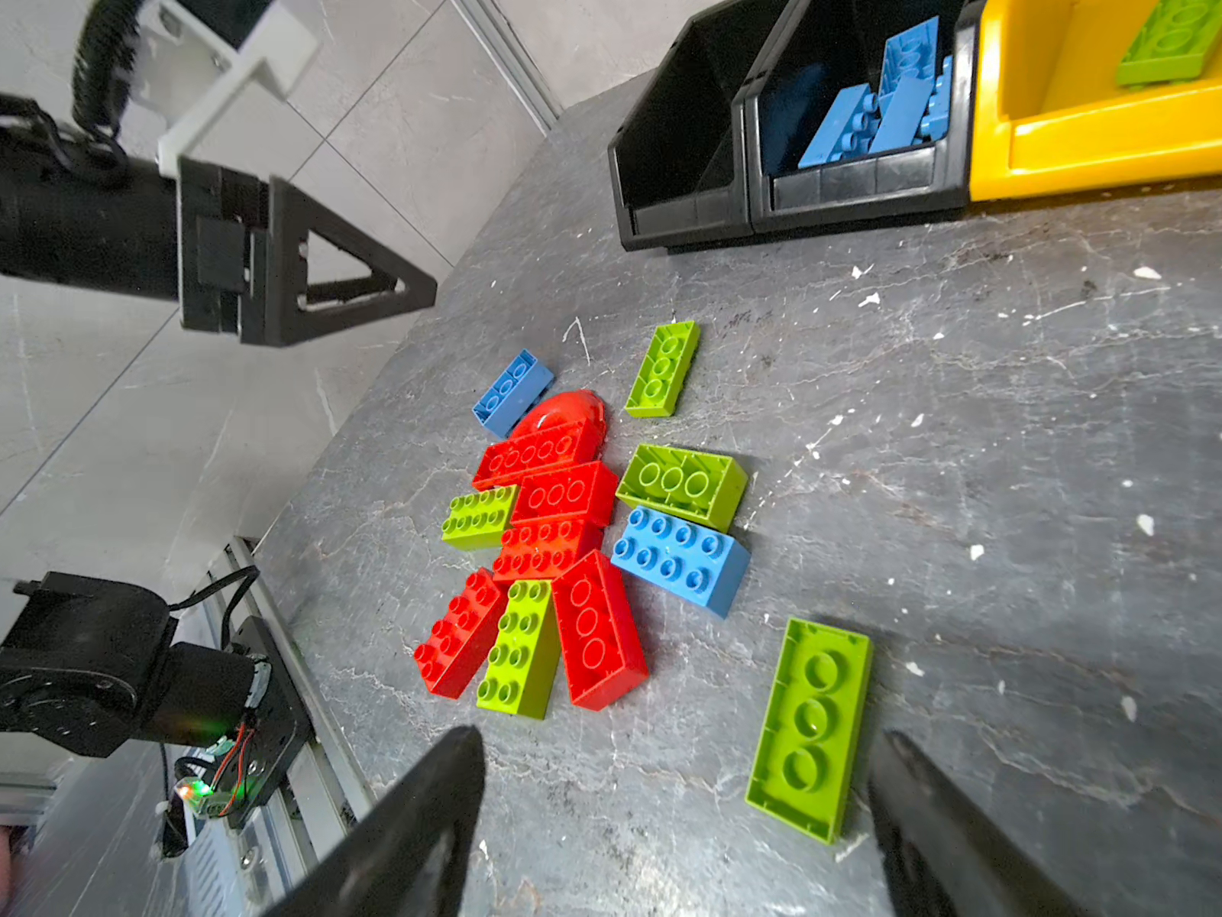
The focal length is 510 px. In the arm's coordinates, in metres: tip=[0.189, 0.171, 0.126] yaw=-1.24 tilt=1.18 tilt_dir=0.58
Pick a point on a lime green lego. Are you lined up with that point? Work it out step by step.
Lime green lego: at (823, 673)
Spot straight below the gripper: (837, 801)
Error right in the image ≈ 0.002 m
Error up in the image ≈ 0.039 m
Image right, in the arm's axes = (cos(yaw), sin(yaw)) = (cos(-1.24), sin(-1.24)) = (0.325, -0.946)
Image up, in the arm's axes = (-sin(yaw), cos(yaw)) = (0.946, 0.325)
Move = error right × image right + error up × image up = 0.002 × (0.325, -0.946) + 0.039 × (0.946, 0.325) = (0.038, 0.011) m
New position = tip + move = (0.189, 0.171) + (0.038, 0.011) = (0.227, 0.182) m
Distance to move = √(0.038² + 0.011²) = 0.040 m
Lined up (within 0.02 m)? 0.040 ≥ 0.02, so no
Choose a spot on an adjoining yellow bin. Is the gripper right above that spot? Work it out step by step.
Adjoining yellow bin: at (1093, 144)
Spot straight below the gripper: (837, 801)
Error right in the image ≈ 0.154 m
Error up in the image ≈ 0.201 m
Image right, in the arm's axes = (cos(yaw), sin(yaw)) = (cos(-1.24), sin(-1.24)) = (0.325, -0.946)
Image up, in the arm's axes = (-sin(yaw), cos(yaw)) = (0.946, 0.325)
Move = error right × image right + error up × image up = 0.154 × (0.325, -0.946) + 0.201 × (0.946, 0.325) = (0.240, -0.080) m
New position = tip + move = (0.189, 0.171) + (0.240, -0.080) = (0.429, 0.091) m
Distance to move = √(0.240² + (-0.080)²) = 0.253 m
Lined up (within 0.02 m)? 0.253 ≥ 0.02, so no
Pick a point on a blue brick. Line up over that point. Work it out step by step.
Blue brick: at (680, 555)
Spot straight below the gripper: (837, 801)
Error right in the image ≈ -0.054 m
Error up in the image ≈ 0.093 m
Image right, in the arm's axes = (cos(yaw), sin(yaw)) = (cos(-1.24), sin(-1.24)) = (0.325, -0.946)
Image up, in the arm's axes = (-sin(yaw), cos(yaw)) = (0.946, 0.325)
Move = error right × image right + error up × image up = -0.054 × (0.325, -0.946) + 0.093 × (0.946, 0.325) = (0.070, 0.081) m
New position = tip + move = (0.189, 0.171) + (0.070, 0.081) = (0.259, 0.252) m
Distance to move = √(0.070² + 0.081²) = 0.107 m
Lined up already (within 0.02 m)? 0.107 ≥ 0.02, so no
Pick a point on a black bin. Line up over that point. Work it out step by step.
Black bin: at (675, 154)
Spot straight below the gripper: (837, 801)
Error right in the image ≈ -0.041 m
Error up in the image ≈ 0.415 m
Image right, in the arm's axes = (cos(yaw), sin(yaw)) = (cos(-1.24), sin(-1.24)) = (0.325, -0.946)
Image up, in the arm's axes = (-sin(yaw), cos(yaw)) = (0.946, 0.325)
Move = error right × image right + error up × image up = -0.041 × (0.325, -0.946) + 0.415 × (0.946, 0.325) = (0.379, 0.174) m
New position = tip + move = (0.189, 0.171) + (0.379, 0.174) = (0.568, 0.345) m
Distance to move = √(0.379² + 0.174²) = 0.417 m
Lined up already (within 0.02 m)? 0.417 ≥ 0.02, so no
